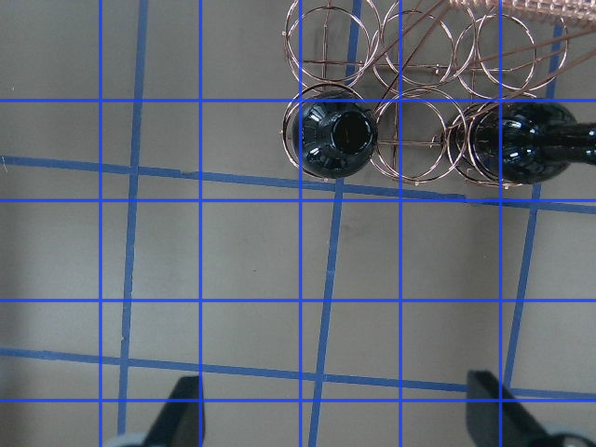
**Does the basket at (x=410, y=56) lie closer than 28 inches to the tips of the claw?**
yep

